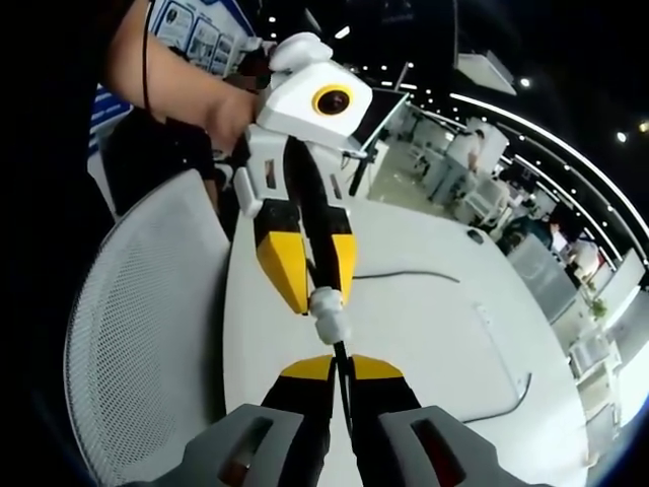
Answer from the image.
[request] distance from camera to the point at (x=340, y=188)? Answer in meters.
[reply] 0.162 m
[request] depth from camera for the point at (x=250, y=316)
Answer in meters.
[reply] 0.288 m
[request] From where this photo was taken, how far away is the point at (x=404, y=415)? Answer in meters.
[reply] 0.050 m
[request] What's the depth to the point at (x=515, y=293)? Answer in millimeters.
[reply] 632 mm
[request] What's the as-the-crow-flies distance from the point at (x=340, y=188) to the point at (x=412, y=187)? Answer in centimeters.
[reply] 393.9 cm
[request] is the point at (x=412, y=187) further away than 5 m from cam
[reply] no
